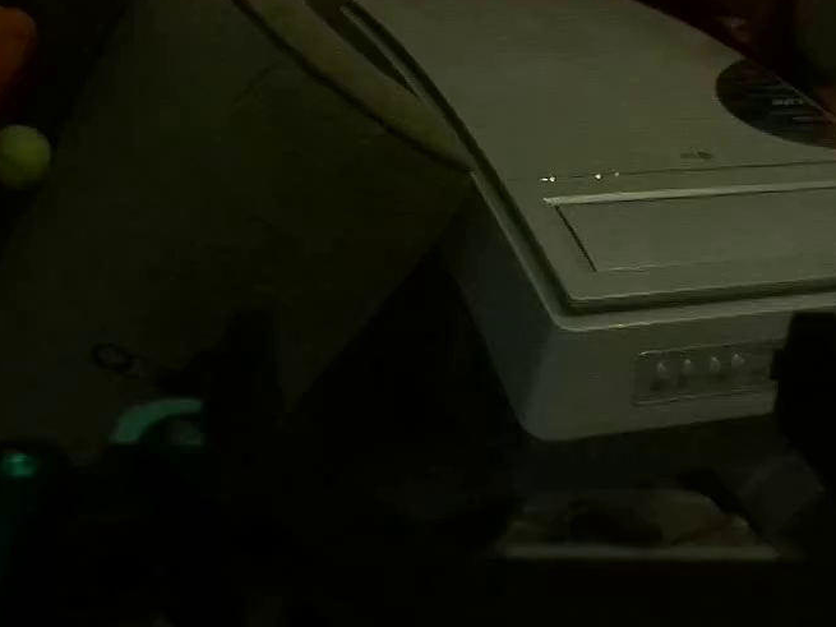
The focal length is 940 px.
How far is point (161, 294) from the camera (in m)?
0.803
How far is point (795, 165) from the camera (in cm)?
93.8
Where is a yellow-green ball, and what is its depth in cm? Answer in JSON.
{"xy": [22, 153], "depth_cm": 89.9}
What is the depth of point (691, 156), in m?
0.931
